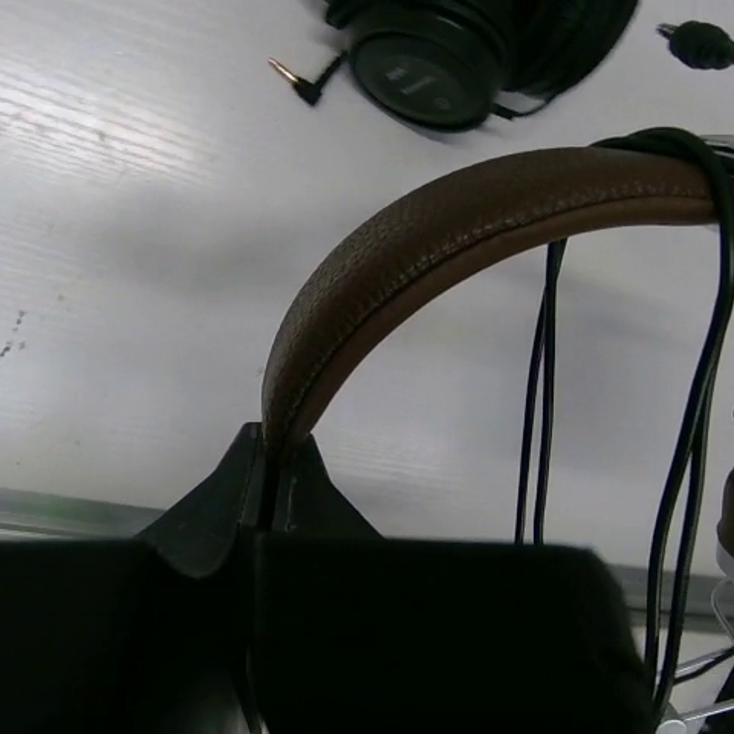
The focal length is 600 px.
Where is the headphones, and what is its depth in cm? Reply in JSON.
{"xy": [435, 61], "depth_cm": 23.3}
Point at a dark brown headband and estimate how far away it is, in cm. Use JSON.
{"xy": [499, 207], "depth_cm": 10.0}
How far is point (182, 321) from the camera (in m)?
0.290
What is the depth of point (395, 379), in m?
0.327
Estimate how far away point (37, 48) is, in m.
0.244
